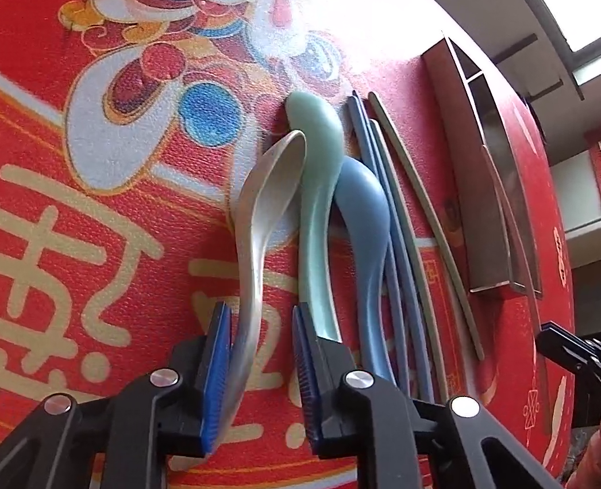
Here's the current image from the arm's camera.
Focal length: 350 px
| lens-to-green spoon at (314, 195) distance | 171 mm |
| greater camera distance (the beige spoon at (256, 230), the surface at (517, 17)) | the surface at (517, 17) |
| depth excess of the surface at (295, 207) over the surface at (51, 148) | 65 mm |
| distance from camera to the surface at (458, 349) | 236 mm |
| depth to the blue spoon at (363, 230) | 179 mm |
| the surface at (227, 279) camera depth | 144 mm |
